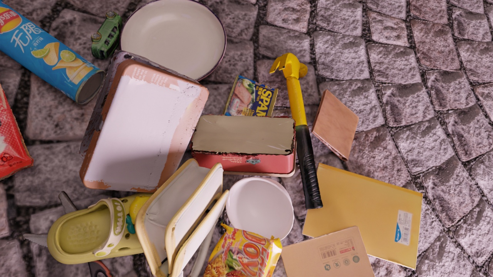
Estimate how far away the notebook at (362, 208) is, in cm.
65.5
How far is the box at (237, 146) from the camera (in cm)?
58.4
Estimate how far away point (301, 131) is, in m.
0.646
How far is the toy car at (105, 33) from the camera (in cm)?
63.7
